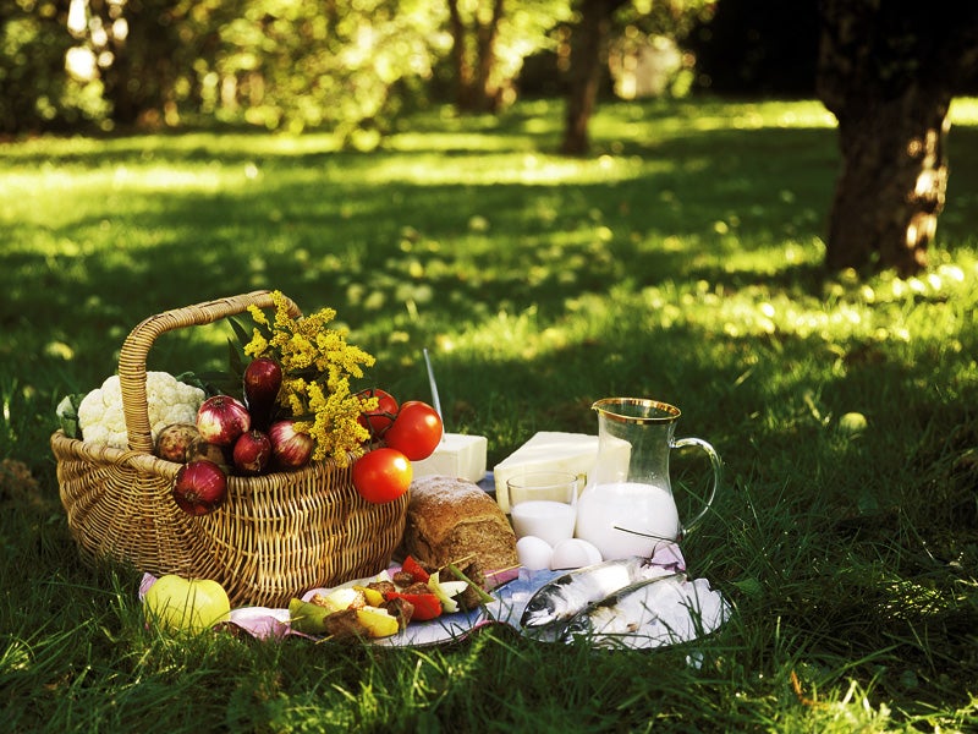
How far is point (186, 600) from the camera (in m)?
2.00
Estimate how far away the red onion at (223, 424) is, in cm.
209.4
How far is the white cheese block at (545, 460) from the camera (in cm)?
261.5
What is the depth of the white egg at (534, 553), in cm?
235.7
